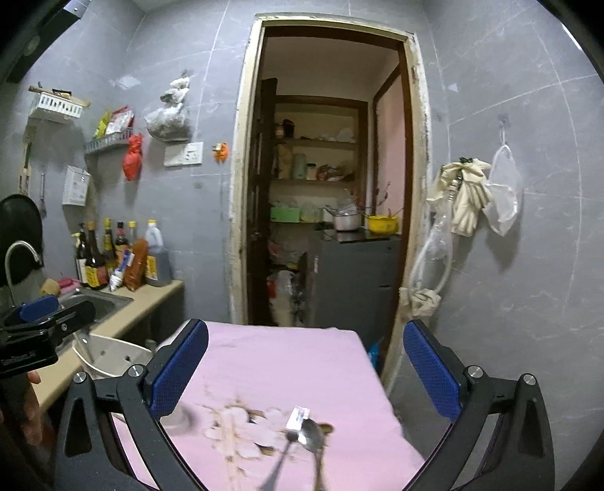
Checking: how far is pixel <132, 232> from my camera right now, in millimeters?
About 794 millimeters.

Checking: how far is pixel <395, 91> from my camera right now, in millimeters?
About 1257 millimeters.

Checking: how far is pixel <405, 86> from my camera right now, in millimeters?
About 788 millimeters.

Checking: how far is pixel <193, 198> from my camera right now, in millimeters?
About 795 millimeters.

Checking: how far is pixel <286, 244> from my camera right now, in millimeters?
About 2130 millimeters.

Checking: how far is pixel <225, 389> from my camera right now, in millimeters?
About 355 millimeters.

